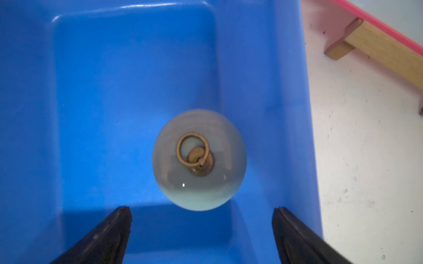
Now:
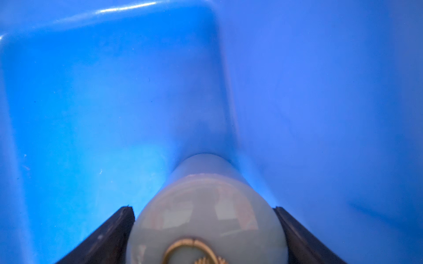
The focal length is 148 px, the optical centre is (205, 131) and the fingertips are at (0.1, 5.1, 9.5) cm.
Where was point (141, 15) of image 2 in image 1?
[159, 11]
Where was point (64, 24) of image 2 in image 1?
[100, 14]
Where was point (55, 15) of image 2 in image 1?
[96, 6]
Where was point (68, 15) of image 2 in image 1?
[105, 7]
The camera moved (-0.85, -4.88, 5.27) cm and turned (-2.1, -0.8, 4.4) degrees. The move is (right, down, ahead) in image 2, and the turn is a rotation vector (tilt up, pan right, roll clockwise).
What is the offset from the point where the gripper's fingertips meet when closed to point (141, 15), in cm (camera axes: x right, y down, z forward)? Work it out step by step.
Same point in image 1: (159, 11)
Lens distortion: small
Without the rotation = (159, 11) rotated by (2.1, 0.8, -4.4) degrees = (150, 6)
Shift in x = 150 - 141 = 9 px, too small to triangulate
Depth by eye ≈ 15.4 cm
Right of the camera ≈ -6.6 cm
Down from the camera ≈ -11.3 cm
From the fingertips = (right, down, depth) - fingertips = (-6.6, -11.3, 15.4) - (0.1, 5.1, 9.5) = (-6.7, -16.4, 5.9) cm
Would the fingertips close on that exact spot? no
